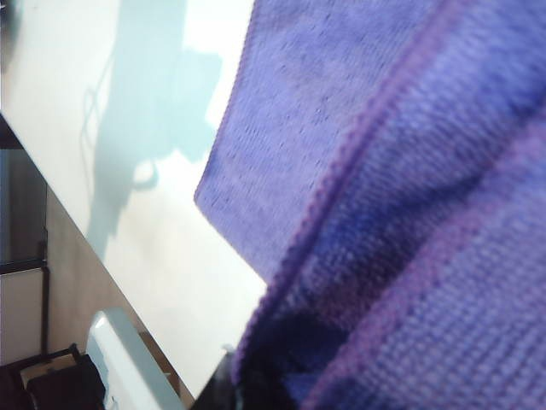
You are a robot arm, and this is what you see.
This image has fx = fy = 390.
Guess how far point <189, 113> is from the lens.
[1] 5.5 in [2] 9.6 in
[2] 9.6 in
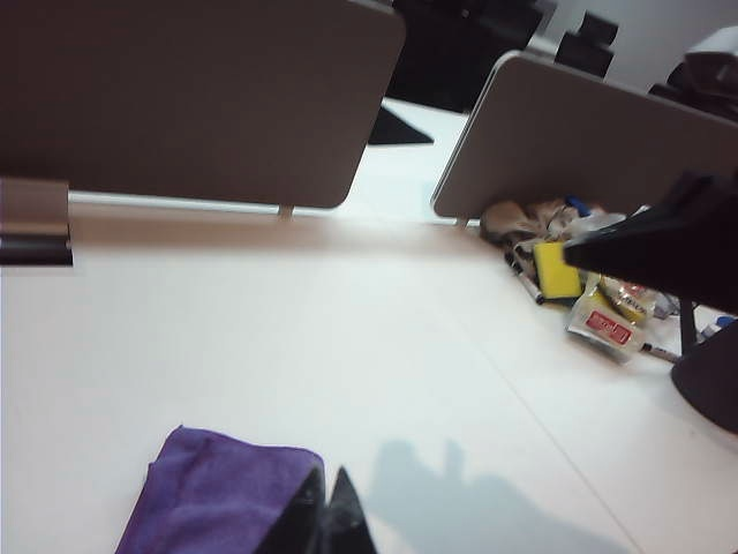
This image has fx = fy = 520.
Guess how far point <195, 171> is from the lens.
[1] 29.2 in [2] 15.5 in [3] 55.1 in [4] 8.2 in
[1] 29.2 in
